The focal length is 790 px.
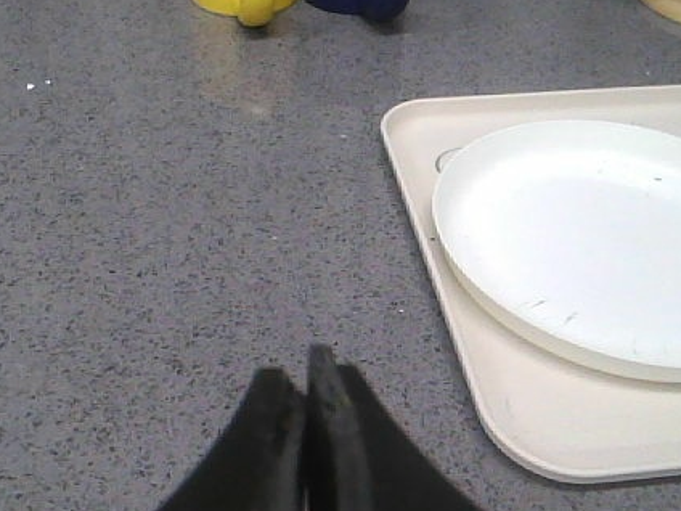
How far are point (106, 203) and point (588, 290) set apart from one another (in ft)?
0.81

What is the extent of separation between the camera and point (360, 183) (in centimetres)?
44.0

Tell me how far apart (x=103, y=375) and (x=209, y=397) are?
47mm

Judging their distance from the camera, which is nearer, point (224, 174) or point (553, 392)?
point (553, 392)

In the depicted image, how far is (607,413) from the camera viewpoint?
32.7 cm

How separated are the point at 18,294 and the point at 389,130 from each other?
229 mm

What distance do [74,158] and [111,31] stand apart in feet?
0.53

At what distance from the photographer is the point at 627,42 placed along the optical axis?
1.913 feet

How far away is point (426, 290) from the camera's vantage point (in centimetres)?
37.7

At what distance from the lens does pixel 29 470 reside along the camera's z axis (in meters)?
0.29

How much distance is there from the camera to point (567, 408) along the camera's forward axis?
12.90 inches

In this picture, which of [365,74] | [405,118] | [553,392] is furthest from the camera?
[365,74]

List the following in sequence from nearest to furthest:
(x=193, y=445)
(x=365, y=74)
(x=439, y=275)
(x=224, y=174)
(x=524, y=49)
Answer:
(x=193, y=445) < (x=439, y=275) < (x=224, y=174) < (x=365, y=74) < (x=524, y=49)

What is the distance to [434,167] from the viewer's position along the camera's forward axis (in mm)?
452

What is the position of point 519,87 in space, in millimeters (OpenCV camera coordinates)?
(118, -111, 528)

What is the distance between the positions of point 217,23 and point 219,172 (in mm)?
193

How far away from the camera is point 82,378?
327 mm

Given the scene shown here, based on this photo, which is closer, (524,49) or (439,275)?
(439,275)

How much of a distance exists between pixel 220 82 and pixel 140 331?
22.5 centimetres

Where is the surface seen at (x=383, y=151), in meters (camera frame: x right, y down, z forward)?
(0.025, -0.061, 0.464)

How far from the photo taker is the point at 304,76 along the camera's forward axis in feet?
1.74

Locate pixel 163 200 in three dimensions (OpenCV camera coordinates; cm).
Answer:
(-9.6, -3.0, 42.1)

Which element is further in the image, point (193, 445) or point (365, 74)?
point (365, 74)
